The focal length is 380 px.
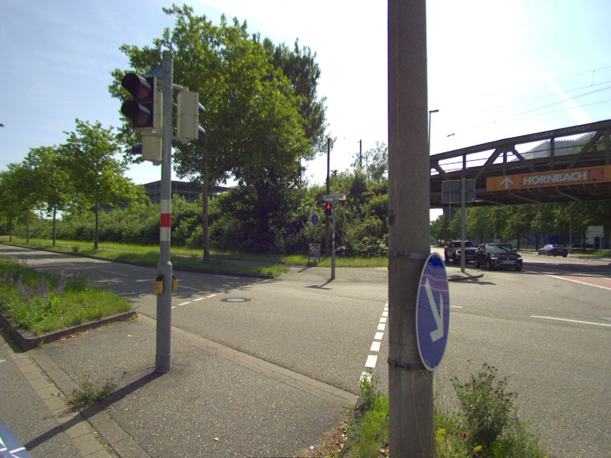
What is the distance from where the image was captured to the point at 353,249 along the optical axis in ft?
85.5

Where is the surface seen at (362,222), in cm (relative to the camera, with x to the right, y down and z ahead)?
(444, -50, 3006)

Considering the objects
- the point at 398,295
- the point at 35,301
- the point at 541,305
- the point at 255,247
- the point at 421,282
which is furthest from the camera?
the point at 255,247

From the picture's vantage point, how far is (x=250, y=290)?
11.9 m

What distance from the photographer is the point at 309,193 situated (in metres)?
33.2

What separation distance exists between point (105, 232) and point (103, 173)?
29984 mm

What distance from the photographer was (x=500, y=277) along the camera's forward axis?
19045mm

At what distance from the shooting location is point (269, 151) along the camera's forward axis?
749 inches

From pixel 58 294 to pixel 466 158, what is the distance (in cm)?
2977

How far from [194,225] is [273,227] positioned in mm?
17141

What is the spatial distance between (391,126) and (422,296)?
10.5 m

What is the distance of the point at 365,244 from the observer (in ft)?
88.3

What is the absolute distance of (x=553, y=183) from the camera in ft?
84.4

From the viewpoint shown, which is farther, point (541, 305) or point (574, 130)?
point (574, 130)

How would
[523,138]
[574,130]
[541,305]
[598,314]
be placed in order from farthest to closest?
[523,138]
[574,130]
[541,305]
[598,314]

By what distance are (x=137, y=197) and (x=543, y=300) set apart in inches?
1297

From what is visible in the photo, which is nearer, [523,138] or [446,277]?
[446,277]

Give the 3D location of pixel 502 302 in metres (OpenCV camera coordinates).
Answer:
(5.23, 1.91, 10.39)

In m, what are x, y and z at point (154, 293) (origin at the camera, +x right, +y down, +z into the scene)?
(-4.20, 1.75, 10.38)

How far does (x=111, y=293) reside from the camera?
397 inches

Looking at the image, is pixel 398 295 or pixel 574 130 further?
pixel 574 130

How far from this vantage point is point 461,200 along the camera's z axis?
771 inches

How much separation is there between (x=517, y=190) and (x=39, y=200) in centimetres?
5006
